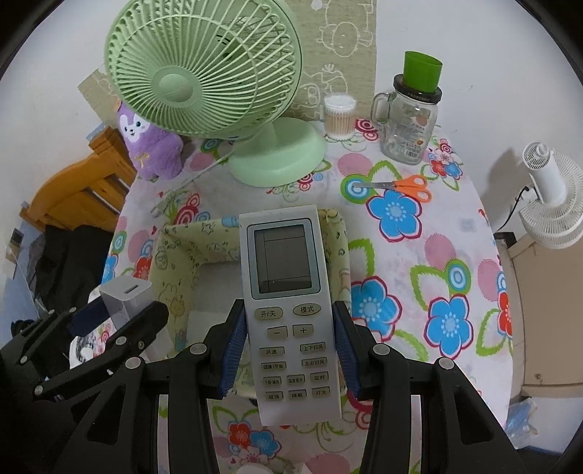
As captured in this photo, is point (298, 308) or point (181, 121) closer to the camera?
point (298, 308)

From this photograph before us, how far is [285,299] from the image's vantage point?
10.8 centimetres

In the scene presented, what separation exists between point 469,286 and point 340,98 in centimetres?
35.2

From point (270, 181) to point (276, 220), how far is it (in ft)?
0.78

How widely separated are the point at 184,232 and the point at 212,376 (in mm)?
188

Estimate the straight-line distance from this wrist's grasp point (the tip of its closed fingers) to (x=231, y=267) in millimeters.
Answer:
173

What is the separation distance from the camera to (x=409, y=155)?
298 mm

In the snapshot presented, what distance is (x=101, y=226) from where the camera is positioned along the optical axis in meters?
0.68

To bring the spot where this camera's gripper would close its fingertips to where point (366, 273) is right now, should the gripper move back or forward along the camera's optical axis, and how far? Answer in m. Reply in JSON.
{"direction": "forward", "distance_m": 0.135}

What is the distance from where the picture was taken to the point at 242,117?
0.632ft

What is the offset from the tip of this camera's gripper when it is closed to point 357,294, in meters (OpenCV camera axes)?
(0.080, 0.017, 0.127)

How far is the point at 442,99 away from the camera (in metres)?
0.31

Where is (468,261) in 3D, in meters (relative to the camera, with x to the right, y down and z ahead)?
(0.251, 0.017, 0.243)

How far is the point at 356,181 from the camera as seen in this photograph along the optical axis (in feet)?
1.05

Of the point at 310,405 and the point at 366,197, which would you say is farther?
the point at 366,197

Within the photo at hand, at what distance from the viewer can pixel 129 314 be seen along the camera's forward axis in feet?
0.37

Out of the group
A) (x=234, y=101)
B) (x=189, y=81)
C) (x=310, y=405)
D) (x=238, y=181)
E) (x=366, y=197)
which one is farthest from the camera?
(x=238, y=181)

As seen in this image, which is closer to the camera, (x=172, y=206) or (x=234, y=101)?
(x=234, y=101)

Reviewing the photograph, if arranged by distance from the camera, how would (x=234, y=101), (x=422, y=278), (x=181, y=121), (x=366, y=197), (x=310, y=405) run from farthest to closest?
(x=366, y=197)
(x=422, y=278)
(x=181, y=121)
(x=234, y=101)
(x=310, y=405)

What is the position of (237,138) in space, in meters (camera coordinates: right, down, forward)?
(-0.097, -0.206, 0.373)

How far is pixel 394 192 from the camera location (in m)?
0.30

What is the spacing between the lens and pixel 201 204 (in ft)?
1.16

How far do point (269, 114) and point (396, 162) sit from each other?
23.3cm

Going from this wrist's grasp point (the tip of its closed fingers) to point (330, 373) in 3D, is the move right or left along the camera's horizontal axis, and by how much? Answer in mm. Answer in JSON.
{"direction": "right", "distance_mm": 19}

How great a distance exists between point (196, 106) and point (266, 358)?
21.5 centimetres

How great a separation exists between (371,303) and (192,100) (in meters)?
0.29

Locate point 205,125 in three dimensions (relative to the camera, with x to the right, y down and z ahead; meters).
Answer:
(-0.089, -0.130, 0.198)
